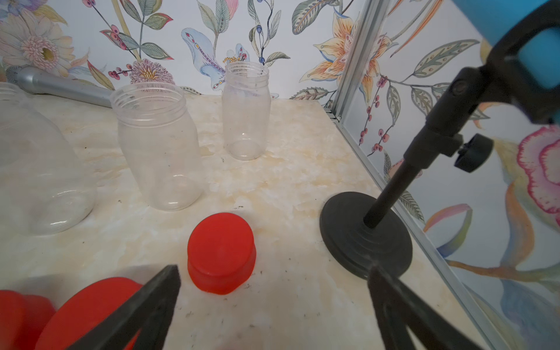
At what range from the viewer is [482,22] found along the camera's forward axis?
12.9 cm

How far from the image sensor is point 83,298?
15.2 centimetres

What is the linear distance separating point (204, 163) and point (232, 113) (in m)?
0.093

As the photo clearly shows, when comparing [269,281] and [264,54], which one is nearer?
[269,281]

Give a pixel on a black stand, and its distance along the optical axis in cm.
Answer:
(363, 233), 24.1 cm

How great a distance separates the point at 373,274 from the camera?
9.5cm

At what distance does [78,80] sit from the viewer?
0.418 m

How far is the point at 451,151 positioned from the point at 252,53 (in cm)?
40.9

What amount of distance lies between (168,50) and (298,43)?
11.06 inches

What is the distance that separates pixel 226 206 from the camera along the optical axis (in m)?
0.263

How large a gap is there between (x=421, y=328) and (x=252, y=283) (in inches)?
6.52

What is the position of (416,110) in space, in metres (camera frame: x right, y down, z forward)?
(0.255, -0.095, 0.349)

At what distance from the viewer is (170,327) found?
16.9 centimetres

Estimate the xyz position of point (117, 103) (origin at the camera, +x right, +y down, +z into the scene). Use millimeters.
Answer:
(-140, -54, 175)

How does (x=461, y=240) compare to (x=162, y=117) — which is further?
(x=461, y=240)

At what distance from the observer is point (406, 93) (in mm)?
367

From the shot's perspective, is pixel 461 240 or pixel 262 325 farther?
pixel 461 240

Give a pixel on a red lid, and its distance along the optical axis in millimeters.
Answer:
(221,248), 194 millimeters

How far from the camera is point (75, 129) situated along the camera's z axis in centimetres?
33.2
